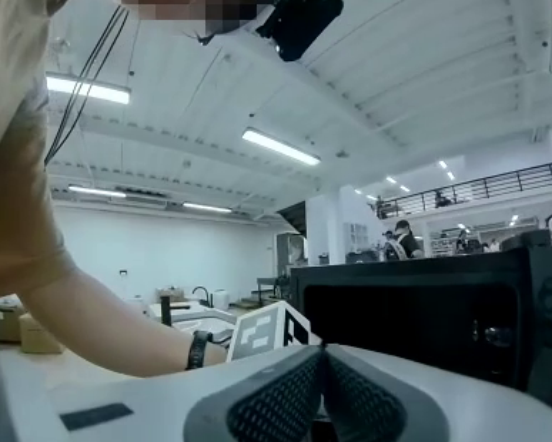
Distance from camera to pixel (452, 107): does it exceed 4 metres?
No

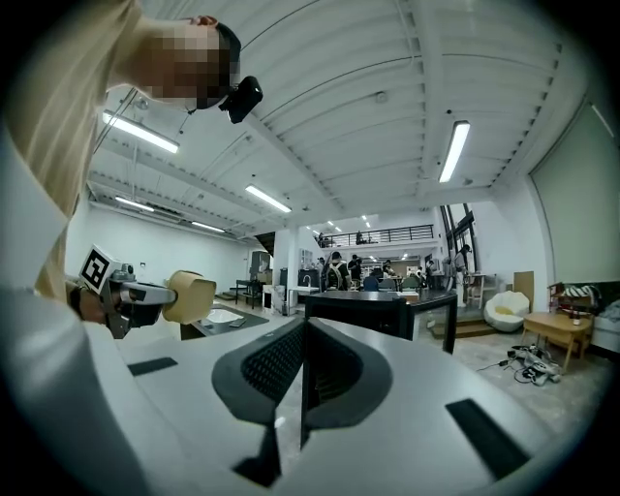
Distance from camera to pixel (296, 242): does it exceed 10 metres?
No

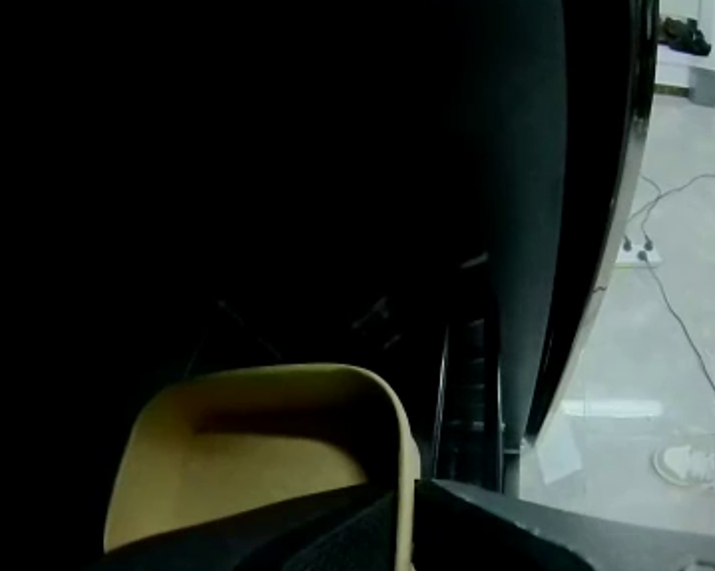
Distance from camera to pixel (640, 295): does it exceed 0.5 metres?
Yes

